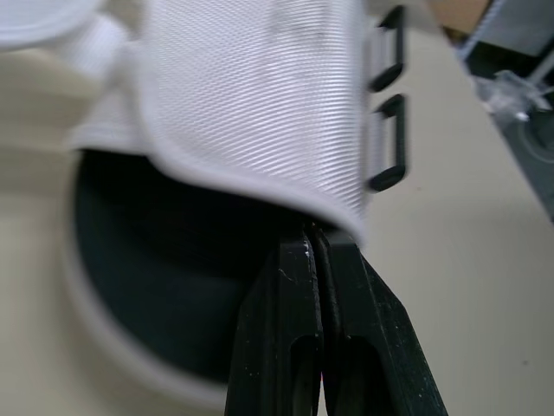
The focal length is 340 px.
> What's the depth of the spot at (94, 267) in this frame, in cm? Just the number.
9.8
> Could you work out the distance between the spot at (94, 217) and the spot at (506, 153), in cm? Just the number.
22.6
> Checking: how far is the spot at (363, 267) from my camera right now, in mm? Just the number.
69
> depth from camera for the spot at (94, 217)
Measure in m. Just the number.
0.105
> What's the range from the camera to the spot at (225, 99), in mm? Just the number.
97
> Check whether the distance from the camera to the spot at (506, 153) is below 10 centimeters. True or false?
False
